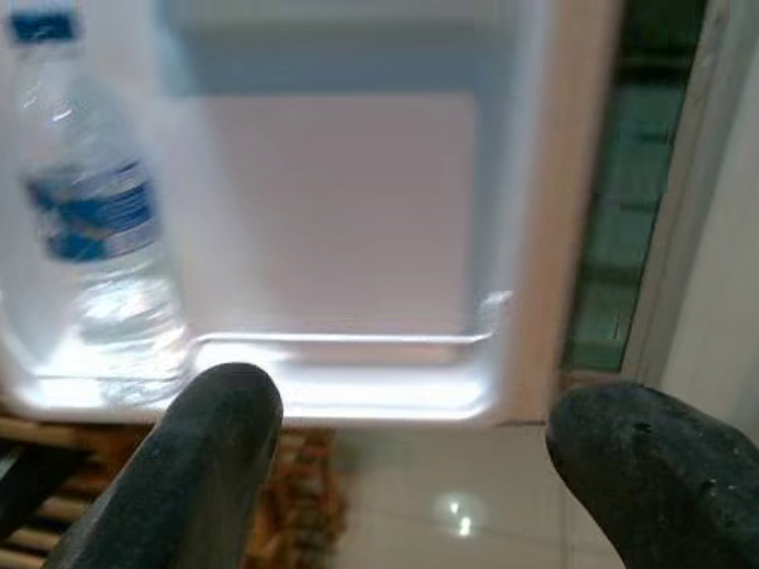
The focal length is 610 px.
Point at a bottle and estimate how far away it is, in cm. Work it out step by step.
Position in the image: (85, 174)
Edge pixels: (37, 217), (152, 185)
Size in pixels = sqrt((152 - 37)^2 + (217 - 185)^2) = 119 px
Actual size ≈ 6.3 cm
Depth = focal length * actual size / size in pixels = 610 * 6.3 / 119 = 32.3 cm
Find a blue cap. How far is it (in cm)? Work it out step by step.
Position in the image: (32, 26)
Edge pixels: (9, 27), (78, 27)
Size in pixels = 78 - 9 = 69 px
Actual size ≈ 3.0 cm
Depth = focal length * actual size / size in pixels = 610 * 3.0 / 69 = 26.5 cm
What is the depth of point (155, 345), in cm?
36.4
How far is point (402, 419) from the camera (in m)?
0.354
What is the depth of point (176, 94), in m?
0.326
